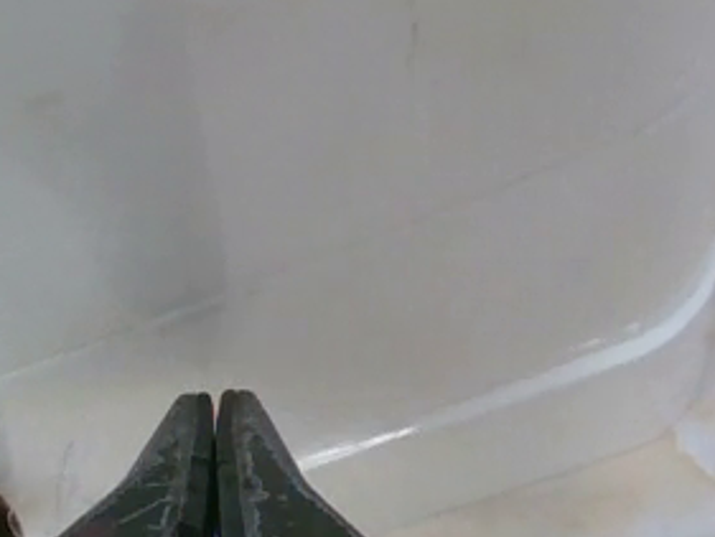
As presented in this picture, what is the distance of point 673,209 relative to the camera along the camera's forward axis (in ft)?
0.515

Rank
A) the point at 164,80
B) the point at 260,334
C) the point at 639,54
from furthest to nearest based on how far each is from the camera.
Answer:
the point at 260,334 → the point at 639,54 → the point at 164,80

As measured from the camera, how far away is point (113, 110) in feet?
0.333

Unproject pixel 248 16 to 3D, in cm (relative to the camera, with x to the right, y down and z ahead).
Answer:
(-1.0, -2.2, 9.7)

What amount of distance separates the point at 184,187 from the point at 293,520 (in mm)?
38

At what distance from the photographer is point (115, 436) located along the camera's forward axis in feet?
0.536

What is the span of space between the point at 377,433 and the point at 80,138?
0.109 metres

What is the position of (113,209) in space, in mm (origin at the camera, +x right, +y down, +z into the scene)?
(-26, -6, 115)

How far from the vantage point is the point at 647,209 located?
155mm

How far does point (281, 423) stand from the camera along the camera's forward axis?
7.04 inches

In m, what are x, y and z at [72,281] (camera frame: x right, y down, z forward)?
(-0.033, 0.001, 0.124)

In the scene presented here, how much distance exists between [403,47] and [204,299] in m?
0.044

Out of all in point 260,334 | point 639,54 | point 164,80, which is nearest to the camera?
point 164,80

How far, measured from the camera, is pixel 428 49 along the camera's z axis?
0.110 meters

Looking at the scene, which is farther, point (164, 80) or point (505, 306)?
point (505, 306)

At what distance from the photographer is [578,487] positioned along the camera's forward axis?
0.260m

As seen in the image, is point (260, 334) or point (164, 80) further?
point (260, 334)

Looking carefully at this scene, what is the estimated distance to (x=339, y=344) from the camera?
6.29 inches

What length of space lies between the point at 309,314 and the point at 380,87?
4.4 centimetres

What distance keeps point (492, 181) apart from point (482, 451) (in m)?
0.103

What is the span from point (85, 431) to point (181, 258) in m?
0.045

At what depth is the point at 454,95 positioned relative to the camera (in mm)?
117
